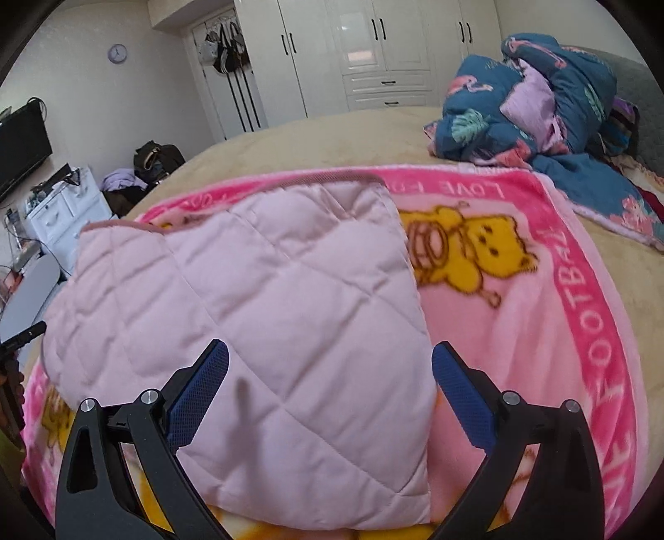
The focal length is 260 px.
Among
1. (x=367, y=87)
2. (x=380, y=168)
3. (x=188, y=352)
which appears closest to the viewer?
(x=188, y=352)

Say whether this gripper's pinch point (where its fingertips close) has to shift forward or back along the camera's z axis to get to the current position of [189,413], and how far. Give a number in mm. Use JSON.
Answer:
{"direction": "back", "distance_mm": 61}

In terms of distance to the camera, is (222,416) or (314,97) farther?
(314,97)

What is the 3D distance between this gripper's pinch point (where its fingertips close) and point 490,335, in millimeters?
168

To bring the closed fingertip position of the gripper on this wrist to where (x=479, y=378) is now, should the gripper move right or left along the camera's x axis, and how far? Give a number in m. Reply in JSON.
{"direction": "right", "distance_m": 0.053}

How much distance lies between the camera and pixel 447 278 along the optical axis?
269 mm

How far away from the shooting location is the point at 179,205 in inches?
21.13

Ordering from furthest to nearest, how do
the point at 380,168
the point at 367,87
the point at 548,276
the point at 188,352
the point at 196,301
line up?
the point at 367,87
the point at 380,168
the point at 548,276
the point at 196,301
the point at 188,352

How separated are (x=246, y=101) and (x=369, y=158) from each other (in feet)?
9.283

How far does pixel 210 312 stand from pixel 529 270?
1.059ft

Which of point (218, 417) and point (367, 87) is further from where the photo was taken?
point (367, 87)

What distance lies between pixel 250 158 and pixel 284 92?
1.655m

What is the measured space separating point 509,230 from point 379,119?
3.123 feet

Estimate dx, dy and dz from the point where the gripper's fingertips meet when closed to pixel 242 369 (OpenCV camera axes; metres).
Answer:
(-0.051, 0.018, 0.002)

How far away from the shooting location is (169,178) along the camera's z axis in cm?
98.0

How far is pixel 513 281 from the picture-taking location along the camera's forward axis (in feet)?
0.768

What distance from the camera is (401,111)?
3.573 ft

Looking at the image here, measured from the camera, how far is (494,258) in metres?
0.268

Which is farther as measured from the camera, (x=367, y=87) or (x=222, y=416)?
(x=367, y=87)

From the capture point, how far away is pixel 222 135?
110.76 inches

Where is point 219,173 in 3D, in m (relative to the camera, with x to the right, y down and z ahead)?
(-0.393, -0.352, 0.794)

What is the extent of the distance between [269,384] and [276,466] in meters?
0.045

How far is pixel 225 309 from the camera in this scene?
6.35 inches

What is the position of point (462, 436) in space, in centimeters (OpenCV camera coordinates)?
(10.1, 12.5, 14.6)

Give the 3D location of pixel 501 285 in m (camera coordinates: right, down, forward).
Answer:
(0.191, 0.014, 0.238)

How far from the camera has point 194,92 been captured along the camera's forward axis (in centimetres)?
225.3

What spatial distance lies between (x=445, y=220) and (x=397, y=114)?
1008 millimetres
